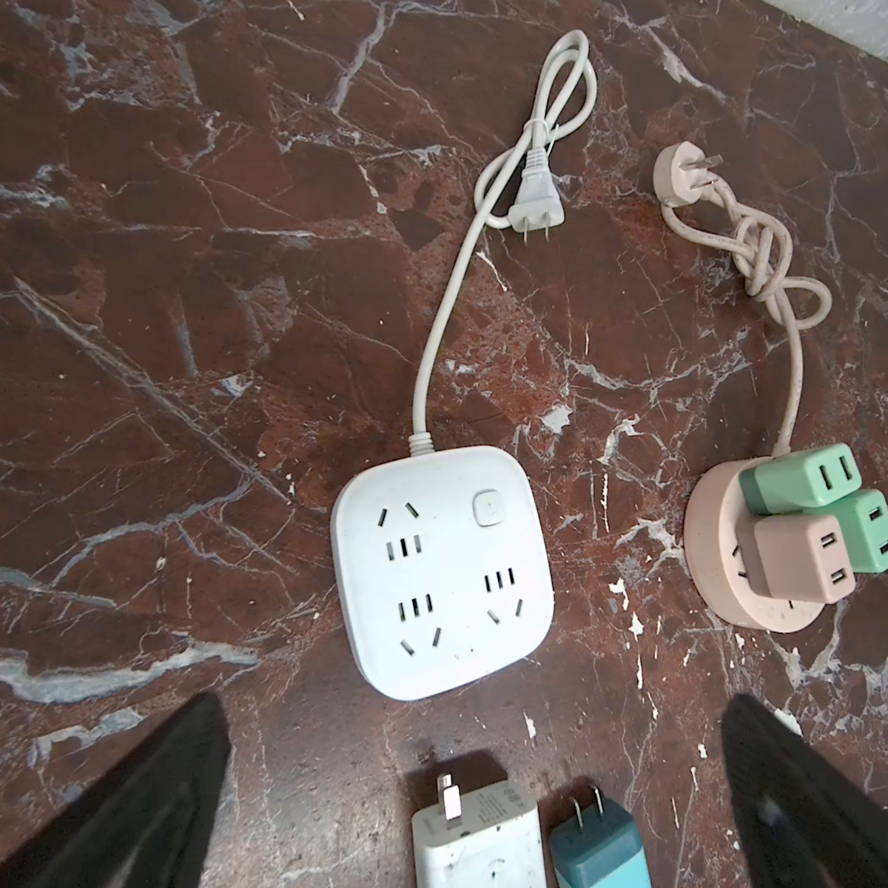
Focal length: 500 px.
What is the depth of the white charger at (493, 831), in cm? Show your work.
Actual size ≈ 5.7 cm
Endpoints: (412, 831), (540, 831)
Size in the image = 540 − 412 = 128 px
Depth = focal length × actual size ÷ size in the image = 500 × 5.7 ÷ 128 = 22.3 cm
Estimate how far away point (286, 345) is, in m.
0.246
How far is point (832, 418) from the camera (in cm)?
39.3
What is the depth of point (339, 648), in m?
0.234
